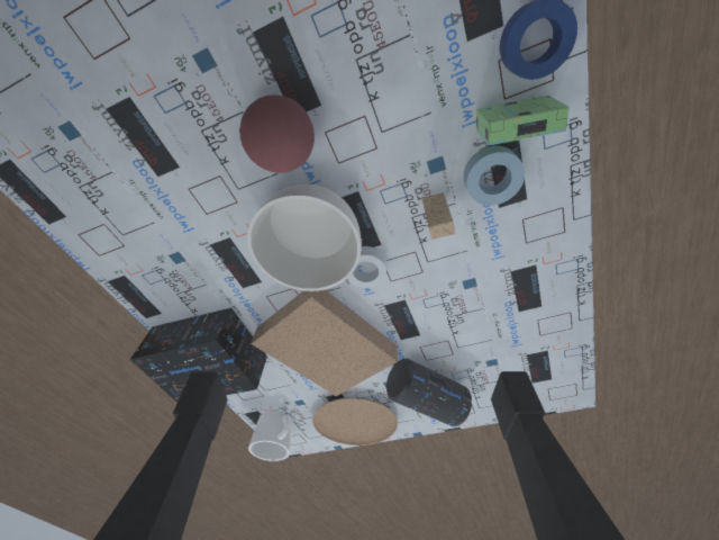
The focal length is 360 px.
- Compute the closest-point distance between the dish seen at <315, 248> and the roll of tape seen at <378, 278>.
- ~5 millimetres
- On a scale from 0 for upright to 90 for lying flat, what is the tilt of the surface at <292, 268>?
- ~12 degrees
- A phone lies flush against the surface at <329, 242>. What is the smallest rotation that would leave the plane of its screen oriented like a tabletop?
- ~0 degrees
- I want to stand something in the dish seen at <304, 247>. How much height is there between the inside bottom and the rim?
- ~48 millimetres
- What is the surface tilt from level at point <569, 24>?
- ~0 degrees
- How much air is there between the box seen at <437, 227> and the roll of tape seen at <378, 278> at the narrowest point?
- ~75 millimetres
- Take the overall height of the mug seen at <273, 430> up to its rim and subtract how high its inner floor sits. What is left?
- ~54 millimetres
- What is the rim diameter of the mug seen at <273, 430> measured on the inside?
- ~65 millimetres
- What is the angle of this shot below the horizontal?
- ~53 degrees
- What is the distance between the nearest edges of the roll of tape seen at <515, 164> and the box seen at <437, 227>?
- ~23 millimetres
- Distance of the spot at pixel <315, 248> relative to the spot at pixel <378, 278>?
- ~85 millimetres
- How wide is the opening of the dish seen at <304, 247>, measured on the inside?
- ~112 millimetres
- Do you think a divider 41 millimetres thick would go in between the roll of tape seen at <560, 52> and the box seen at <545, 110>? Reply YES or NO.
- NO
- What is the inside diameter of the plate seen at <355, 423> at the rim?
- ~150 millimetres
